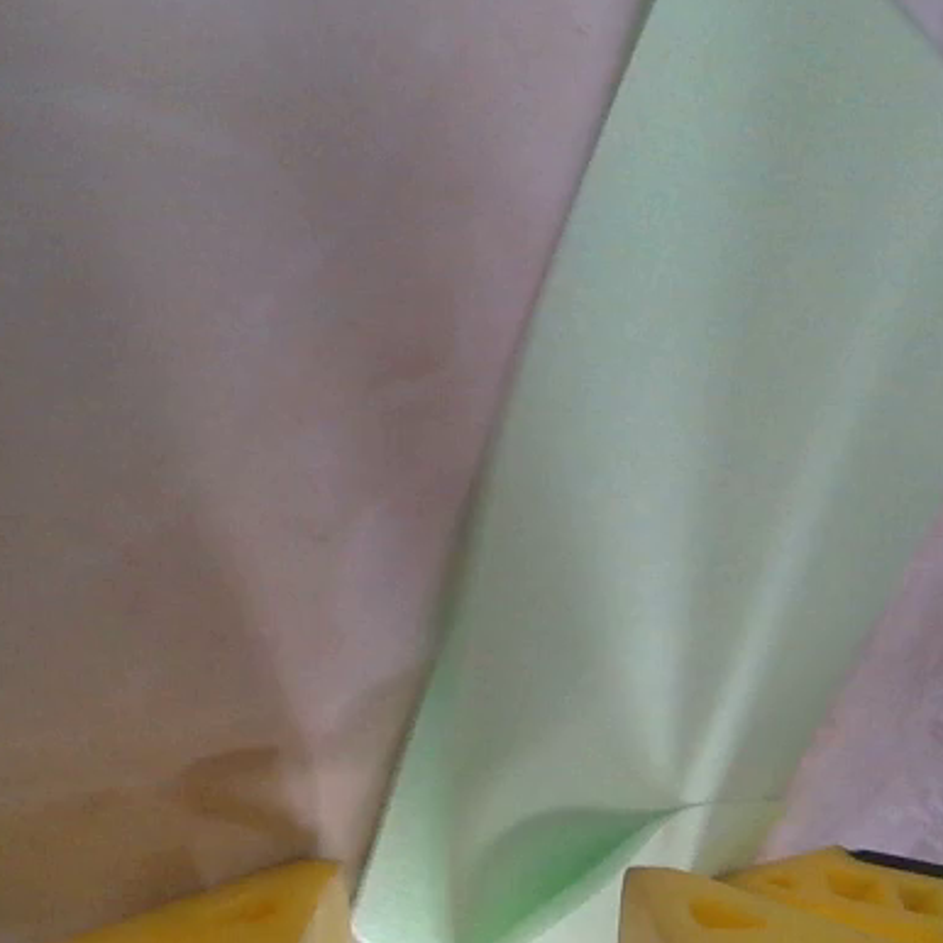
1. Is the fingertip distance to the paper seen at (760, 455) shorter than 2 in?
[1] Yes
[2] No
[2] No
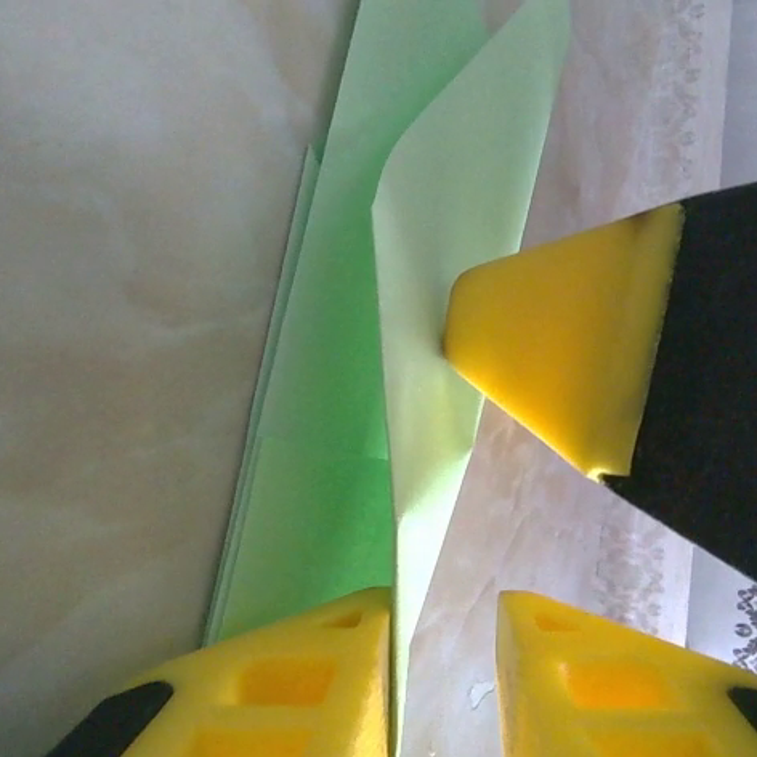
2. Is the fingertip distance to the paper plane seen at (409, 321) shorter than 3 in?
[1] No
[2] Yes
[2] Yes
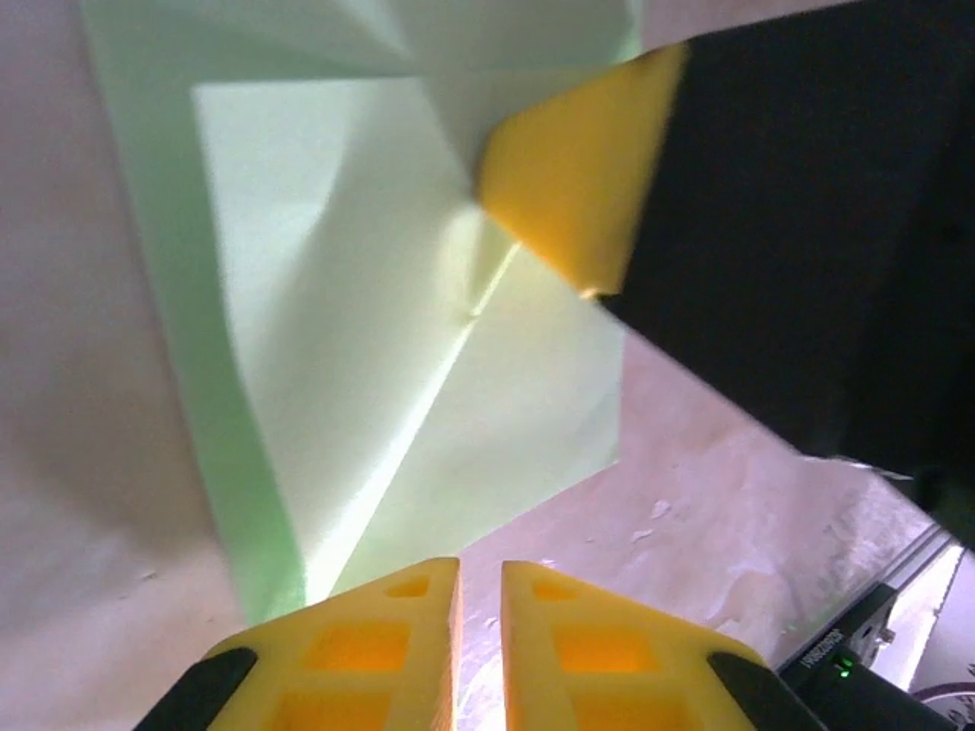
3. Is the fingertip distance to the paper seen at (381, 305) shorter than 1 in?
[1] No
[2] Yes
[1] No
